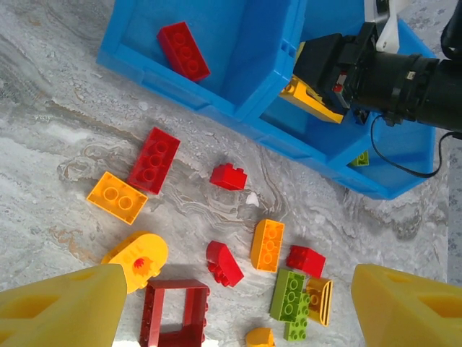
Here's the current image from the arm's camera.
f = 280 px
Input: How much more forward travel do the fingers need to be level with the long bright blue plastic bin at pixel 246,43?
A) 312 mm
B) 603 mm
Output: A)
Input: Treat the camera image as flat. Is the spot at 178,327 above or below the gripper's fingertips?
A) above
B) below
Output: B)
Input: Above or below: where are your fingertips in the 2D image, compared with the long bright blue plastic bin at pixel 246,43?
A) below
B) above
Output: A)
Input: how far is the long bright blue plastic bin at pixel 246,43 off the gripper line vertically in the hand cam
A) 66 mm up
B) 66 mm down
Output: A)
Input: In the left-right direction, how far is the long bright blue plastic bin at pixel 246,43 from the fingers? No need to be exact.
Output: 10 mm right
